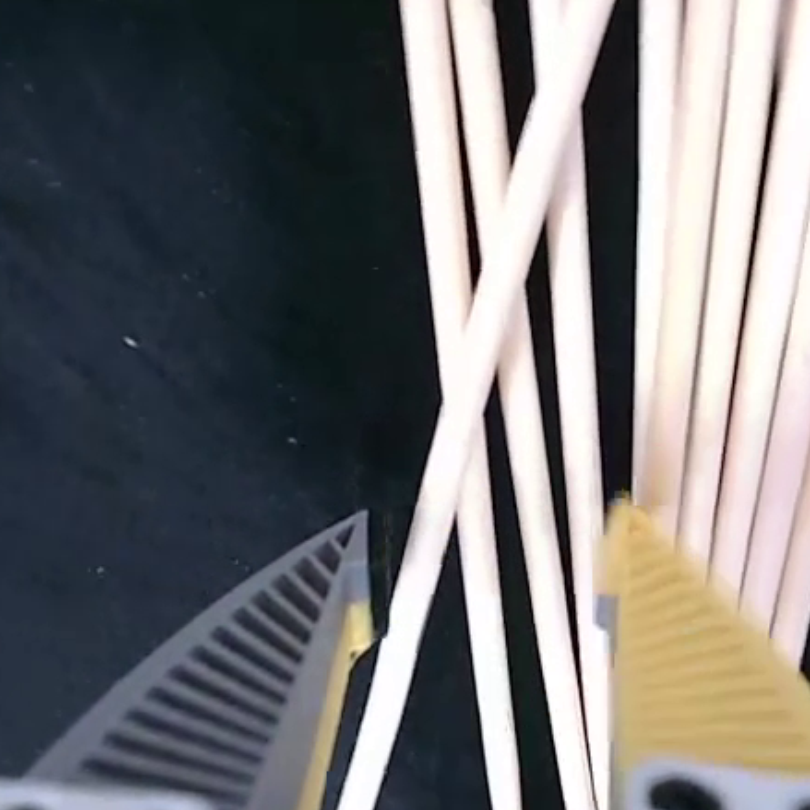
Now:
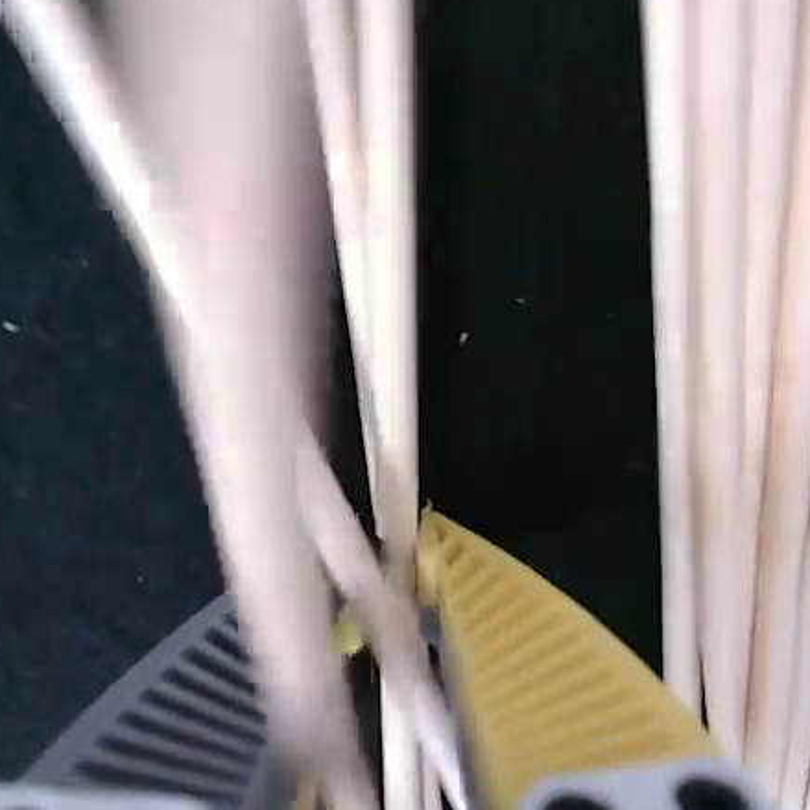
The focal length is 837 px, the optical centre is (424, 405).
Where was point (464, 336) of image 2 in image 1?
moved
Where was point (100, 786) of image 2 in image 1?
on the gripper
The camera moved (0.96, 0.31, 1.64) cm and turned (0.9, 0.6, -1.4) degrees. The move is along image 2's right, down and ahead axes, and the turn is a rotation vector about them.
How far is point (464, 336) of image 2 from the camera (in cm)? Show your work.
Same point in image 1: it moved, so can't triangulate
Estimated depth ≈ 11.2 cm
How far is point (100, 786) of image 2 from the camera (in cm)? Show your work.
Same point in image 1: it moves with the camera, so can't triangulate
Estimated depth ≈ 10.3 cm
